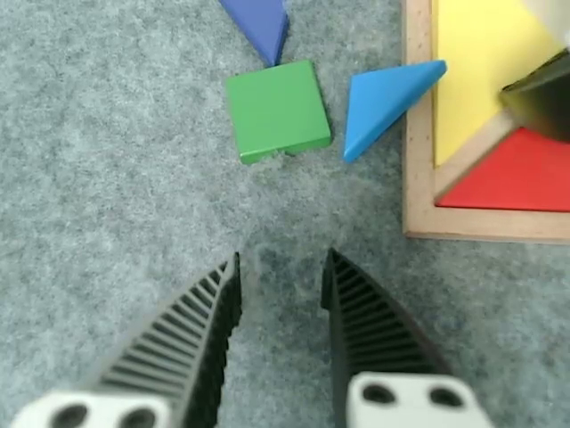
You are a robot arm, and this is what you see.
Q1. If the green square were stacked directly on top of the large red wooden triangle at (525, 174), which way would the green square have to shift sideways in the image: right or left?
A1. right

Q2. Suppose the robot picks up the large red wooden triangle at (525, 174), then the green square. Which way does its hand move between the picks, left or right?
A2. left

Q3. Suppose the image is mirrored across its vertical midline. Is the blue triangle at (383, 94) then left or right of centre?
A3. left

